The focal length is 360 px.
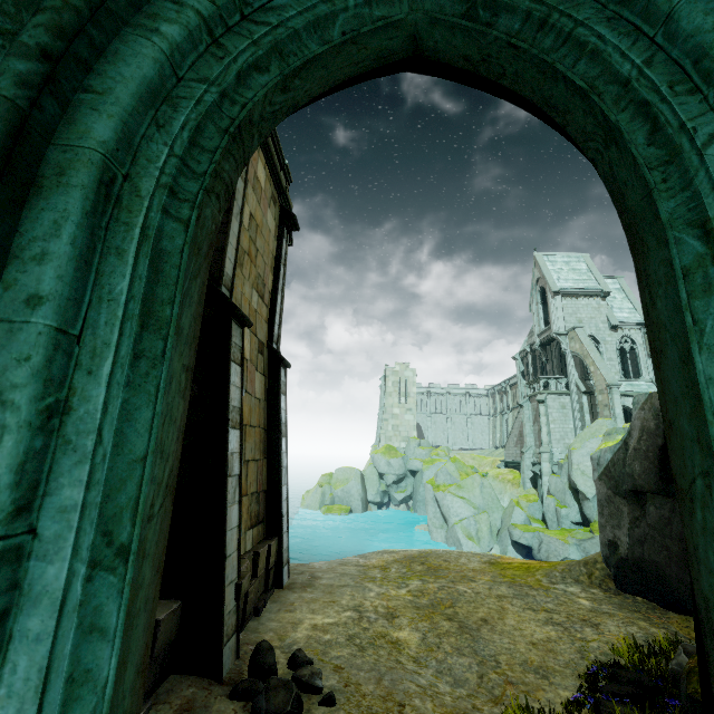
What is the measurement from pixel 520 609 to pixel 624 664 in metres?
2.61

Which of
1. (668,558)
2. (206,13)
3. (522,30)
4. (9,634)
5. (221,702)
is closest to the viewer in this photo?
(9,634)

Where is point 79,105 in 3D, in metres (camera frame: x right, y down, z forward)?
(-0.71, -0.65, 0.92)

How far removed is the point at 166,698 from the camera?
458cm

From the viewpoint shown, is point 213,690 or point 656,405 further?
point 656,405

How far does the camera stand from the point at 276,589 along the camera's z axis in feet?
28.4

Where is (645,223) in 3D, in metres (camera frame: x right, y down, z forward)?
(0.81, -0.38, 1.00)

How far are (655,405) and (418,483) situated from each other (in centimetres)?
4251

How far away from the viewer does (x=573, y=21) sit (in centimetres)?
107

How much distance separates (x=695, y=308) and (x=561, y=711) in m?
6.94

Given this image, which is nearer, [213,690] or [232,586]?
[213,690]

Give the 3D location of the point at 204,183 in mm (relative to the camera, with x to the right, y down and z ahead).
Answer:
(-439, -500, 1028)

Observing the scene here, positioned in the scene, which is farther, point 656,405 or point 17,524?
point 656,405

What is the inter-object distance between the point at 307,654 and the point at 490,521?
29056mm

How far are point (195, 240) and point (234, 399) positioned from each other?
583 centimetres

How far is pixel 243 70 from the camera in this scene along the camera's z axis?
1.09m

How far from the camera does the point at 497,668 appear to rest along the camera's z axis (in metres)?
6.06

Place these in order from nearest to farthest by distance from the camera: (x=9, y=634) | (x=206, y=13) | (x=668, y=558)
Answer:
1. (x=9, y=634)
2. (x=206, y=13)
3. (x=668, y=558)

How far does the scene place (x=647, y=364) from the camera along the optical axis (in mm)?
32438

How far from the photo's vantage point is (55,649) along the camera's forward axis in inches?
27.5

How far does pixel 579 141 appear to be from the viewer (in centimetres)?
116

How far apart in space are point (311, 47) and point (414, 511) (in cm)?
5191

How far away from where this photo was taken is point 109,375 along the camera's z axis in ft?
2.72
